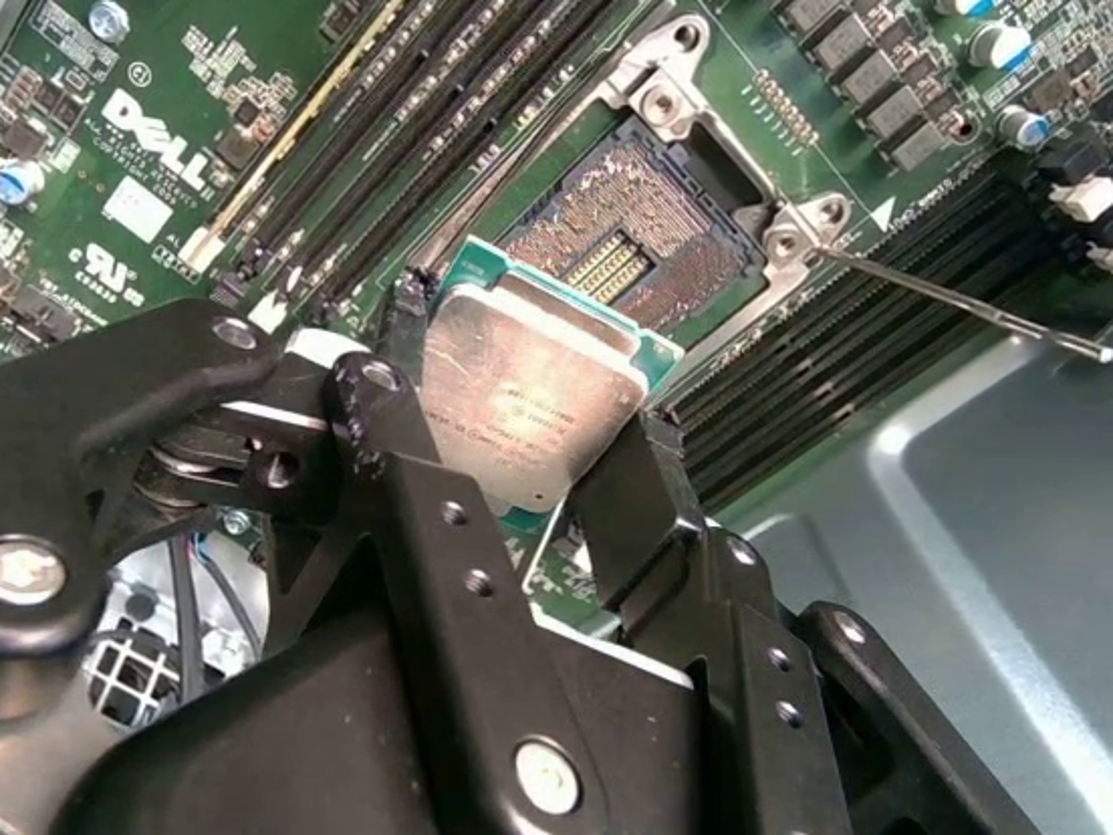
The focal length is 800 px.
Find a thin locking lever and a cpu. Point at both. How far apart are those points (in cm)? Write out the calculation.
Thin locking lever: pixel (952, 297), depth ≈ 15.5 cm
Cpu: pixel (529, 384), depth ≈ 14.3 cm
Gap across the image ≈ 8.6 cm
Depth gap = 15.5 - 14.3 = 1.2 cm
Straight-line distance = sqrt(gap across the image^2 + depth gap^2) = sqrt(8.6^2 + 1.2^2) = 8.7 cm
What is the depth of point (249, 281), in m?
0.192
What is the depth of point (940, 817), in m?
0.090
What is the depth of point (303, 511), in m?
0.112
